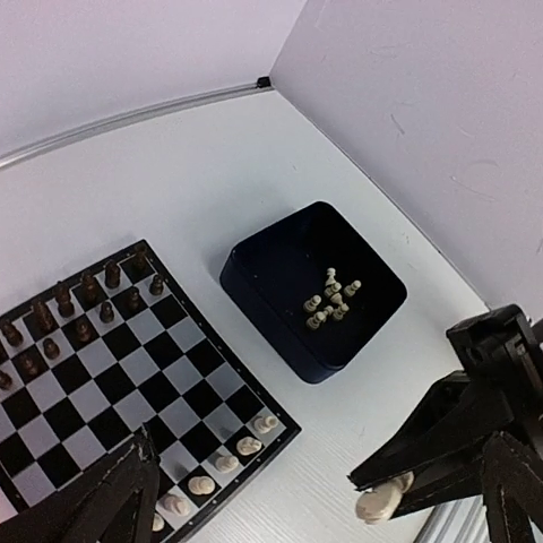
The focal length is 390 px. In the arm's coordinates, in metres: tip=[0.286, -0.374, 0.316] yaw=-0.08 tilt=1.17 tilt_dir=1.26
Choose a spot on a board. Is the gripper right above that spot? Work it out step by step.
Board: at (154, 368)
Going straight down, the gripper lands at: (175, 495)
Offset right in the image ≈ -0.039 m
Offset up in the image ≈ 0.122 m
Image right, in the arm's axes = (cos(yaw), sin(yaw)) = (cos(-0.08), sin(-0.08)) = (0.997, -0.080)
Image up, in the arm's axes = (-sin(yaw), cos(yaw)) = (0.080, 0.997)
Move = offset right × image right + offset up × image up = -0.039 × (0.997, -0.080) + 0.122 × (0.080, 0.997) = (-0.029, 0.125) m
New position = tip + move = (0.286, -0.374) + (-0.029, 0.125) = (0.257, -0.249) m
Length of the move = √((-0.029)² + 0.125²) = 0.128 m
Lined up (within 0.02 m)? 0.128 ≥ 0.02, so no
